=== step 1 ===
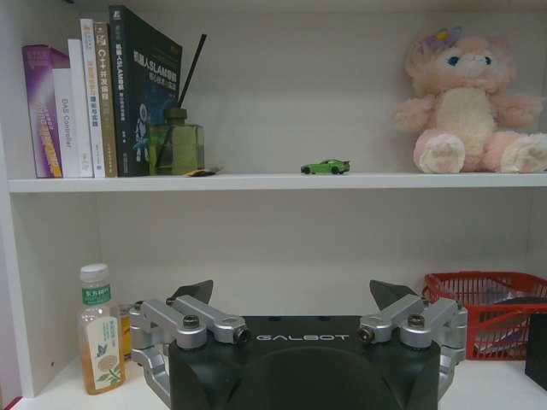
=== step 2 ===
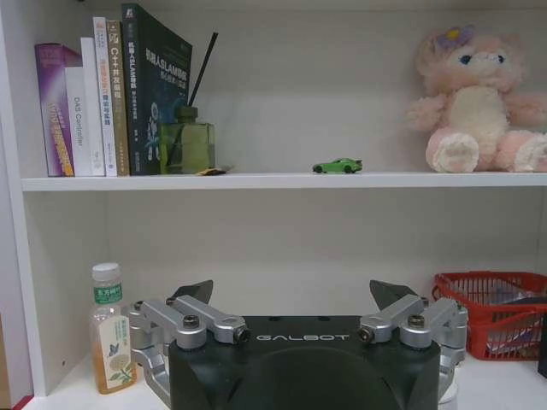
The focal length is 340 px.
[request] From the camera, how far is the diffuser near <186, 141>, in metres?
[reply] about 0.584 m
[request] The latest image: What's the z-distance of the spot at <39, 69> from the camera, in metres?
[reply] about 0.513 m
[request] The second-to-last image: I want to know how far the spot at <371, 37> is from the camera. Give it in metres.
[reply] about 0.684 m
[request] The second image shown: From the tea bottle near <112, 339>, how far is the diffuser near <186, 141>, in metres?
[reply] about 0.344 m
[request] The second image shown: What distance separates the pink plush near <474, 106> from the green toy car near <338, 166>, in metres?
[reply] about 0.273 m
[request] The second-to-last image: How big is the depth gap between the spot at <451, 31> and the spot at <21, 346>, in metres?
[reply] about 0.107 m
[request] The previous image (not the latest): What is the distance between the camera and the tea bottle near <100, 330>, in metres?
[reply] about 0.523 m
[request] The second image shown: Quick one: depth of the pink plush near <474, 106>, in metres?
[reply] about 0.582 m
